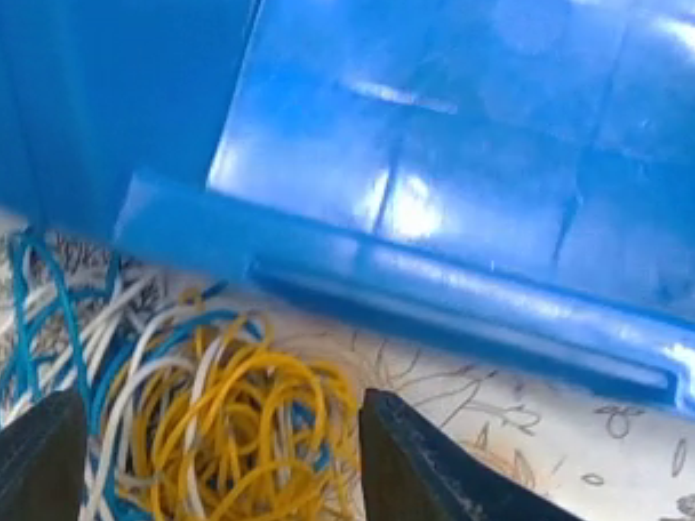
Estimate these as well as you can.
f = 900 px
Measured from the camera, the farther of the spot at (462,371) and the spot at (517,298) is the spot at (462,371).
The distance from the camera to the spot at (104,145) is 0.149 m.
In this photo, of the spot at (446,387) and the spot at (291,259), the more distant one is the spot at (446,387).
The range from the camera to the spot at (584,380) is 0.164 m.
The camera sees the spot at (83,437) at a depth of 0.141 m.
